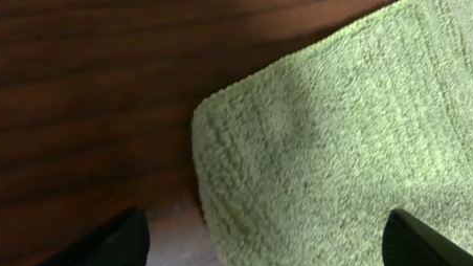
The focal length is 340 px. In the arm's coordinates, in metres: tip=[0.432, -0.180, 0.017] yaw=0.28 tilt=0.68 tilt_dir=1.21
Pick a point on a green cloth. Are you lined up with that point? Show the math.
Green cloth: at (422, 116)
Spot straight below the gripper: (224, 205)
Error right in the image ≈ 0.096 m
Error up in the image ≈ 0.035 m
Image right, in the arm's axes = (cos(yaw), sin(yaw)) = (cos(0.28), sin(0.28)) = (0.961, 0.276)
Image up, in the arm's axes = (-sin(yaw), cos(yaw)) = (-0.276, 0.961)
Move = error right × image right + error up × image up = 0.096 × (0.961, 0.276) + 0.035 × (-0.276, 0.961) = (0.083, 0.060) m
Goal = tip + move = (0.432, -0.180) + (0.083, 0.060) = (0.515, -0.120) m
Length of the move = √(0.083² + 0.060²) = 0.102 m
Lined up (within 0.02 m)? 0.102 ≥ 0.02, so no
